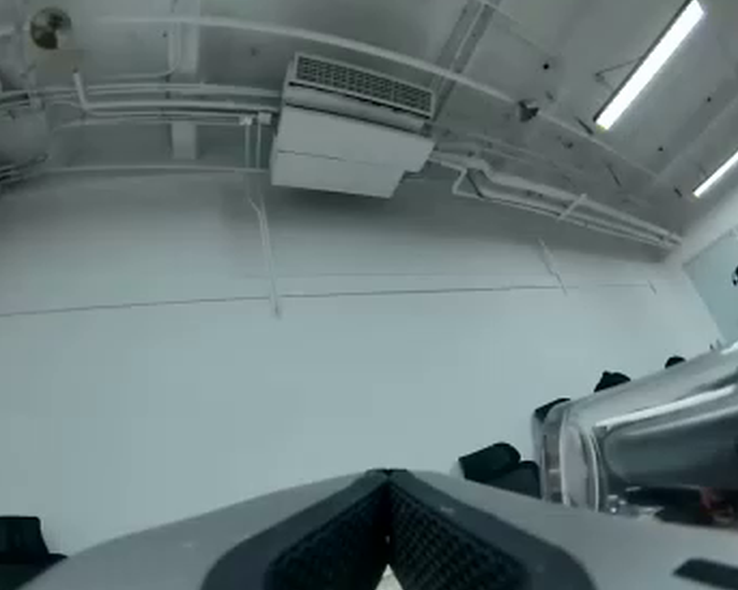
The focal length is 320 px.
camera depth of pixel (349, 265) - 1.80 m
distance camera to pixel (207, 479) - 1.12 m
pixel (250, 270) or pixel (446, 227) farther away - Pixel (446, 227)
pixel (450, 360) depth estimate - 1.73 m
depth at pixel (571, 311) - 2.28 m
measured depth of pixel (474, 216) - 2.36 m
